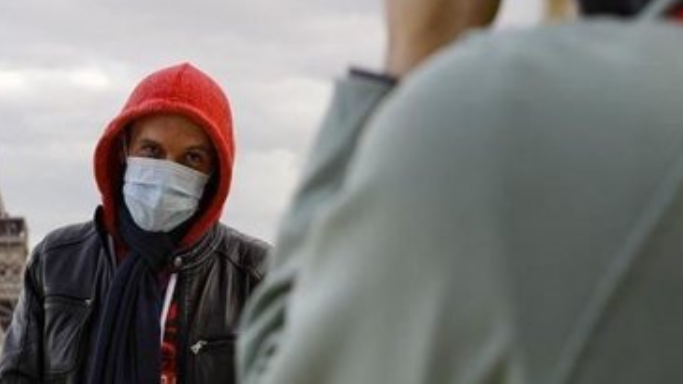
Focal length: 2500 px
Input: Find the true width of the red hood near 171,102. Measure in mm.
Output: 223 millimetres
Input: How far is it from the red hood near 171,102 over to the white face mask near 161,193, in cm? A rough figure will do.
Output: 17 centimetres
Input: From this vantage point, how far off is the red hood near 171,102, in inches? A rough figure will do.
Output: 176 inches
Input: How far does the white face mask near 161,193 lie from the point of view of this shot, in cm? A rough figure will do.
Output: 442 centimetres
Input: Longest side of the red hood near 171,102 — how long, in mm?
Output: 327 millimetres
